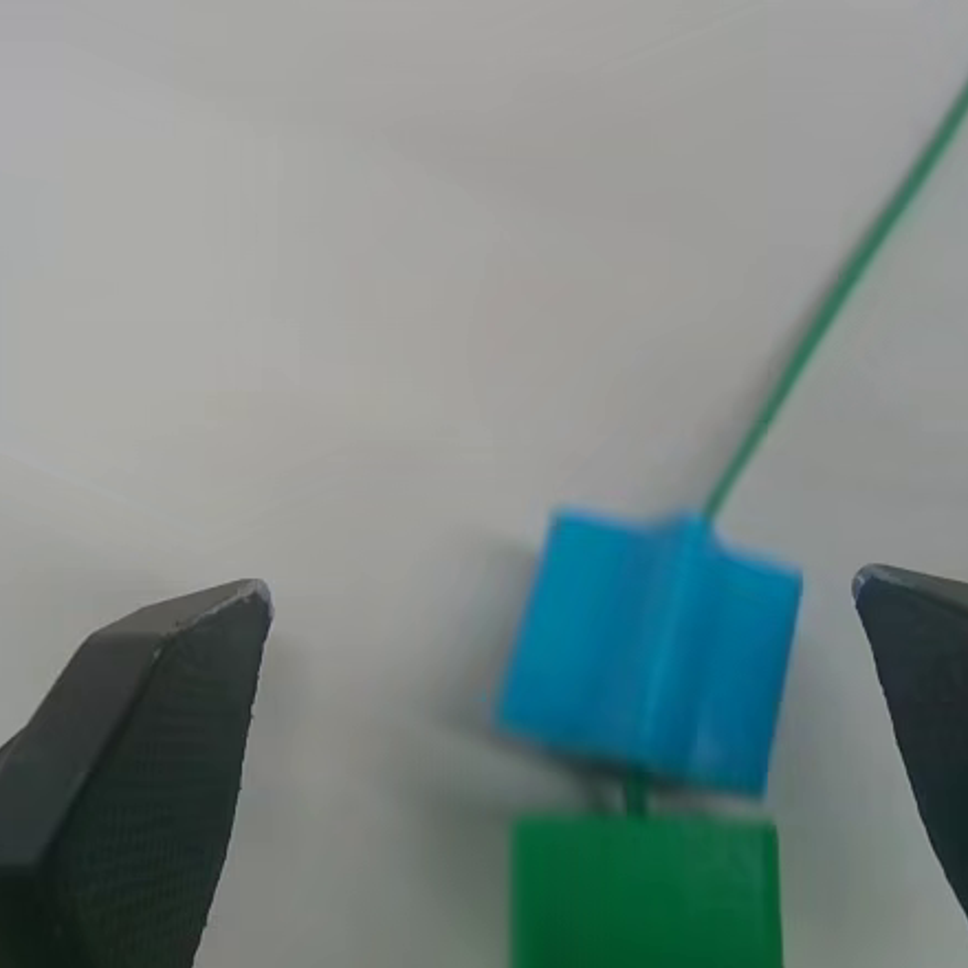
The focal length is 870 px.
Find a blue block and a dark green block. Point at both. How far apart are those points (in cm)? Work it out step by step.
Blue block: at (652, 650), depth ≈ 9.4 cm
Dark green block: at (645, 929), depth ≈ 8.2 cm
Gap across the image ≈ 2.5 cm
Depth gap = 9.4 − 8.2 = 1.2 cm
Straight-line distance = √(gap across the image² + depth gap²) = √(2.5² + 1.2²) = 2.8 cm
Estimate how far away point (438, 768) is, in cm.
10.6
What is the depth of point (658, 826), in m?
0.085
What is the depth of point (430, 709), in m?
0.110
